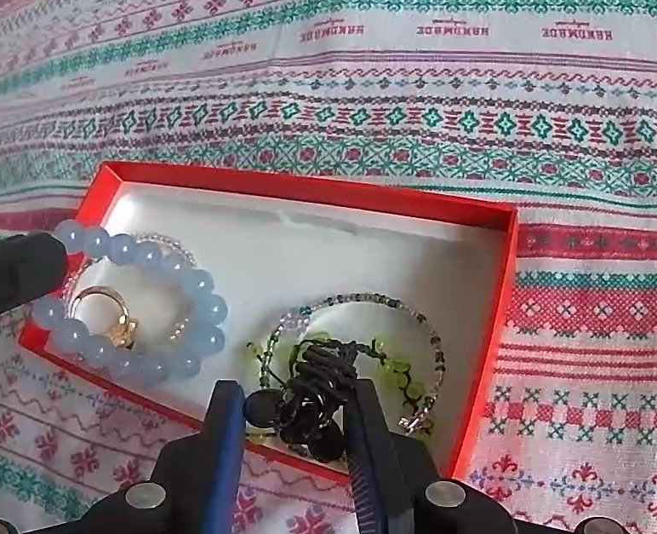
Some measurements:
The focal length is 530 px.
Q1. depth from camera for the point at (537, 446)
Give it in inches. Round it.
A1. 7 inches

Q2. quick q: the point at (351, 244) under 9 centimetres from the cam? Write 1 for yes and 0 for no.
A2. 0

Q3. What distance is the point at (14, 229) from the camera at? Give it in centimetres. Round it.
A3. 30 centimetres

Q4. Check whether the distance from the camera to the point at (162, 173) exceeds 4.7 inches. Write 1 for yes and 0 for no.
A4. 1

